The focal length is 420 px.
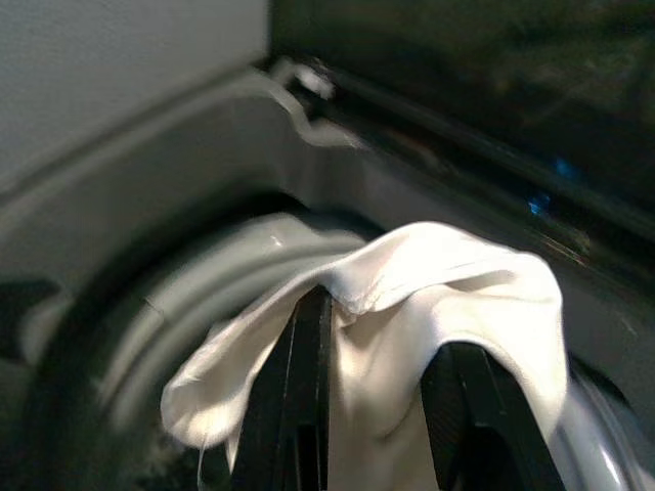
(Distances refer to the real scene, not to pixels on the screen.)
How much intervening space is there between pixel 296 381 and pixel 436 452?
1.19 inches

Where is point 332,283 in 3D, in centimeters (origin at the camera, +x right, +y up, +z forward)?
(0.1, -1.0, 9.8)

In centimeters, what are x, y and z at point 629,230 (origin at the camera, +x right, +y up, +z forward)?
(15.2, 0.5, 20.9)

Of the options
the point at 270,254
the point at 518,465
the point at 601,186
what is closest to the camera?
the point at 518,465

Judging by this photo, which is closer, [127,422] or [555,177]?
[555,177]

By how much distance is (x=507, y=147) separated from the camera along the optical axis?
241 mm

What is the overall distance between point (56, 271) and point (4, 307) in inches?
1.17

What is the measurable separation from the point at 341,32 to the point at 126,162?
16.0 centimetres

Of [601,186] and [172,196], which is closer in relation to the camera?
[601,186]

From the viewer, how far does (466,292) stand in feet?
0.30

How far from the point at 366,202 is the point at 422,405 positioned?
23.2cm

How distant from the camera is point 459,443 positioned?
0.07 m

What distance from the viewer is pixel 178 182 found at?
276 millimetres

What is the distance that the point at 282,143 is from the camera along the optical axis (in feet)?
0.96

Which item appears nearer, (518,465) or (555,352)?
(518,465)

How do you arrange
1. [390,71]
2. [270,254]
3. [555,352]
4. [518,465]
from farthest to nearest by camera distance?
[270,254] > [390,71] > [555,352] > [518,465]

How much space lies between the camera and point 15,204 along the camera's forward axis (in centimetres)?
22.0

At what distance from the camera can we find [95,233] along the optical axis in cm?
24.8

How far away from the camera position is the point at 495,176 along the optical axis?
9.54 inches

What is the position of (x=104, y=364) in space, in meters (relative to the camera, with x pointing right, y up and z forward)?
(-0.160, -0.089, 0.296)

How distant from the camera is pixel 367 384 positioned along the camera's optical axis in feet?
0.32

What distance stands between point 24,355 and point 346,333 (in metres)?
0.24

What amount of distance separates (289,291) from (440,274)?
0.04 meters
